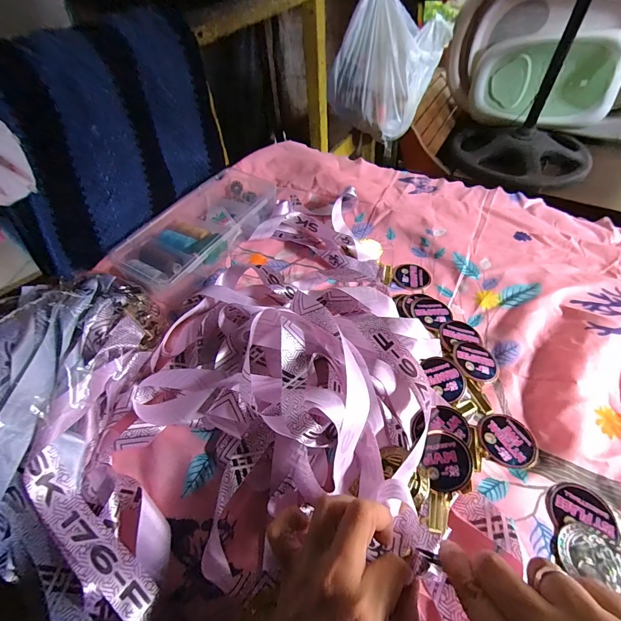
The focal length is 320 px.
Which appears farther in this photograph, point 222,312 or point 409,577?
point 222,312

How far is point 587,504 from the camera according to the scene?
0.885 ft

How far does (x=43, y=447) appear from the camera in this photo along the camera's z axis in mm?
237

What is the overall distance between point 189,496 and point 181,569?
50mm

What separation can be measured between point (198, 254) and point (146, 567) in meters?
0.328

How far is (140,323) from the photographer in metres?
0.331

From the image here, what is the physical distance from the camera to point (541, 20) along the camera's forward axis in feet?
3.617

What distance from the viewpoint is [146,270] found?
42.4cm

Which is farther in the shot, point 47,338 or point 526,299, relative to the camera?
point 526,299

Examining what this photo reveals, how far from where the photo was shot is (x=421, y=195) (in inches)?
22.66

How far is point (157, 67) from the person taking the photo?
0.415 m

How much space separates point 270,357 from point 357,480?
0.154 meters

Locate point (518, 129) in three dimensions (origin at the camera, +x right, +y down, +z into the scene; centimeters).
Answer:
(76.2, -66.2, 118.6)

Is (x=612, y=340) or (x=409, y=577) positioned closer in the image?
(x=409, y=577)

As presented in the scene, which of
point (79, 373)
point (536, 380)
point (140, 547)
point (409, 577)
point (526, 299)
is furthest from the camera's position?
point (526, 299)

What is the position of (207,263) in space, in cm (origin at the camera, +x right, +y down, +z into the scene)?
(-14.3, -6.5, 44.9)

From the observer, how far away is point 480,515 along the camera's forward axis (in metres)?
0.258

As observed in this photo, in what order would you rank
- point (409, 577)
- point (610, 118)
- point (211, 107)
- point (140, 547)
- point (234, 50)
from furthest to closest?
1. point (234, 50)
2. point (610, 118)
3. point (211, 107)
4. point (140, 547)
5. point (409, 577)

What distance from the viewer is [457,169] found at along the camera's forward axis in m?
1.234

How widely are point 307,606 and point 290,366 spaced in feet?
0.563

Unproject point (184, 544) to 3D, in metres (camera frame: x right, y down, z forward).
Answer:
(-0.099, 0.185, 0.255)

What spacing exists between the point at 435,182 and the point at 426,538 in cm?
56.3

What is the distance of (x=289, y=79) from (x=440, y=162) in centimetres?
100.6
